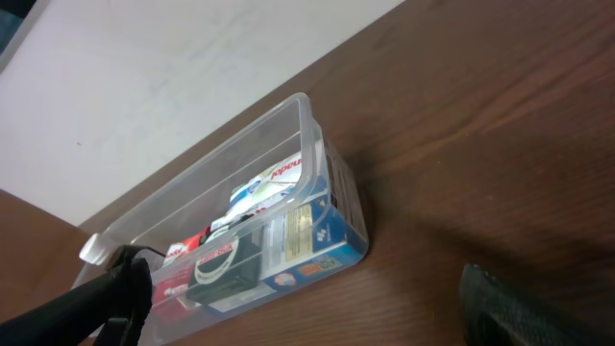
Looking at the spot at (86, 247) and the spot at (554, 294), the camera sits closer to the spot at (554, 294).
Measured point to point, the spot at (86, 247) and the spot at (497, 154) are 16 inches apart.
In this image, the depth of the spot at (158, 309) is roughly 12 inches.
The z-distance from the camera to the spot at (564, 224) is 7 inches.
